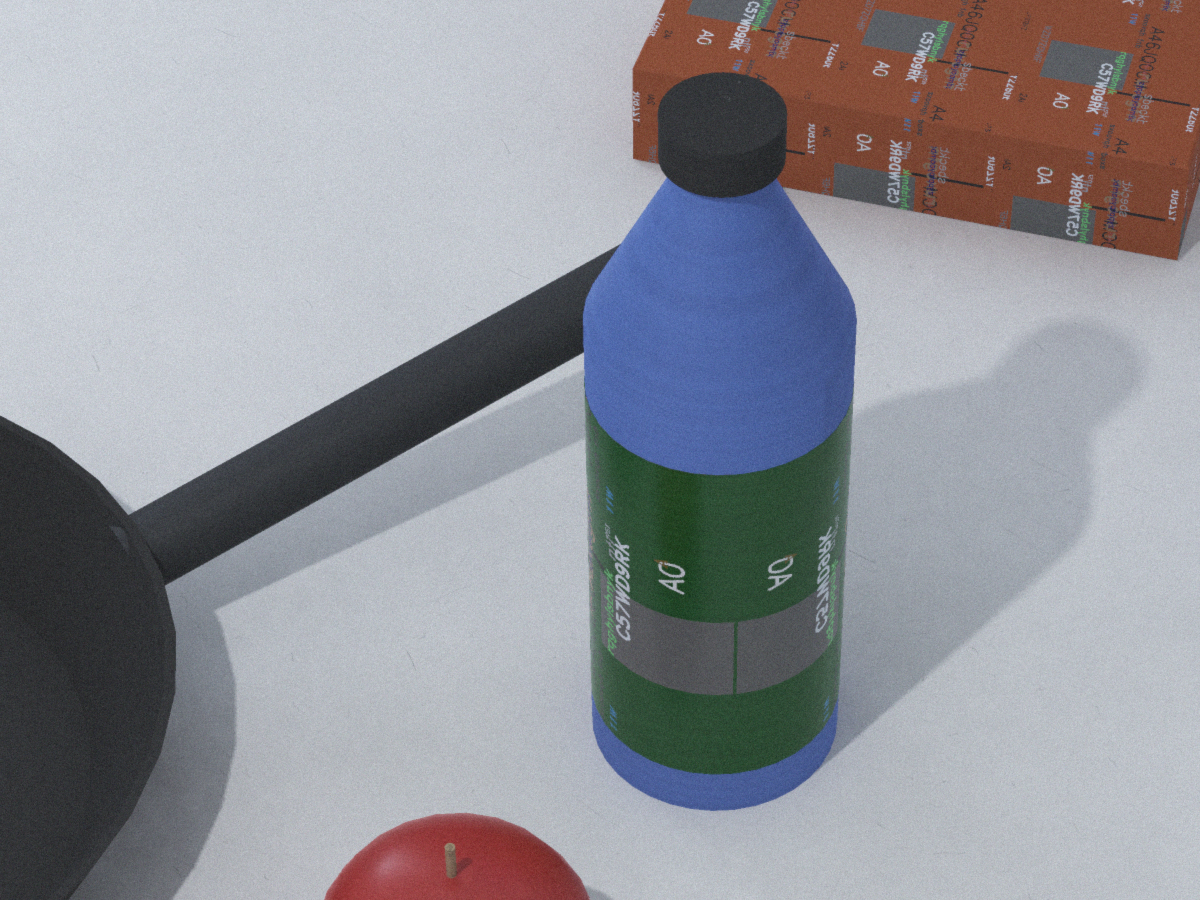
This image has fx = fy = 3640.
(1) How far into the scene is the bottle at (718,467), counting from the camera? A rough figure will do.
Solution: 88 cm
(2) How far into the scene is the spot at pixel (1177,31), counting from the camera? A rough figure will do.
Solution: 114 cm
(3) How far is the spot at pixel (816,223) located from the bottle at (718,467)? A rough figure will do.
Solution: 27 cm
